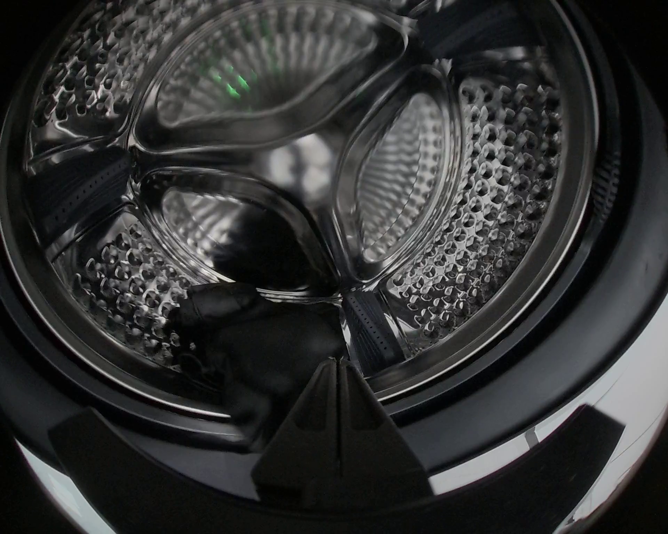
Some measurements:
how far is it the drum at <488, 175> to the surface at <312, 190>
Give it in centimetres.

24.0

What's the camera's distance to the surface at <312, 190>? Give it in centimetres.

21.5

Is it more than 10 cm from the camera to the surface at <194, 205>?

yes

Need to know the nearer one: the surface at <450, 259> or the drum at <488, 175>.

drum at <488, 175>

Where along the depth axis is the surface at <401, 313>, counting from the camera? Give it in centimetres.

28.6

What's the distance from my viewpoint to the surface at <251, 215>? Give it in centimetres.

23.0

